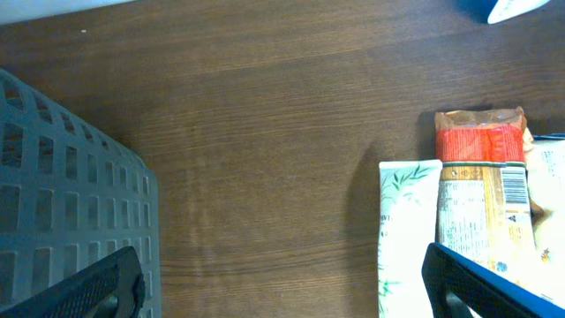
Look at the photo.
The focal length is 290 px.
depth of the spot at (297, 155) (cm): 37.0
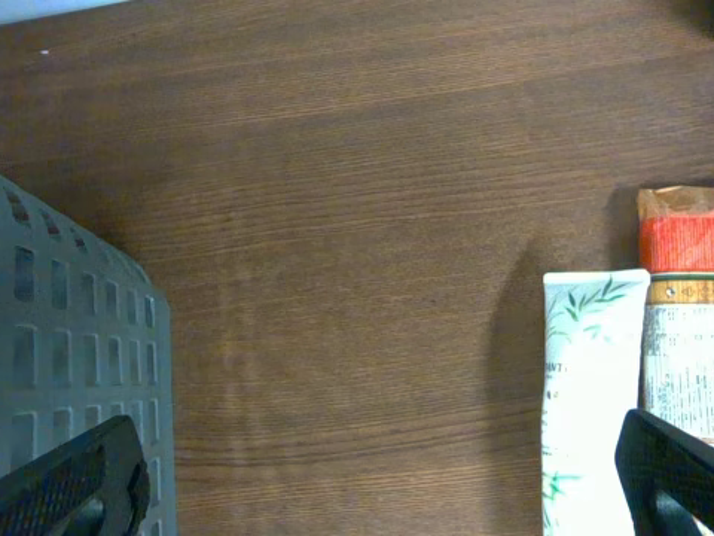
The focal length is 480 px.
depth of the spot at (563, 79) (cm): 37.8
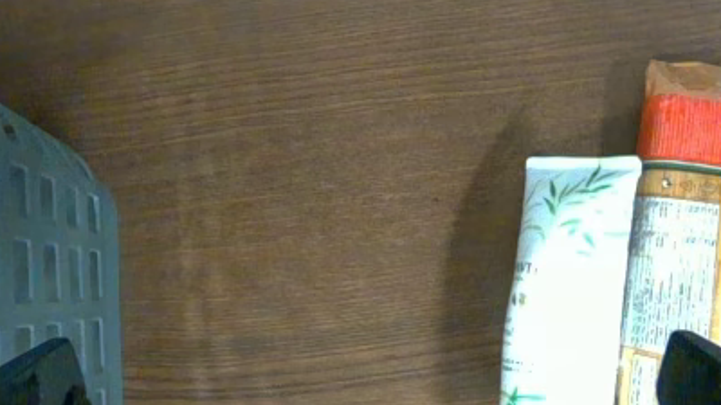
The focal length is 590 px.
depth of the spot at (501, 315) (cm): 34.4
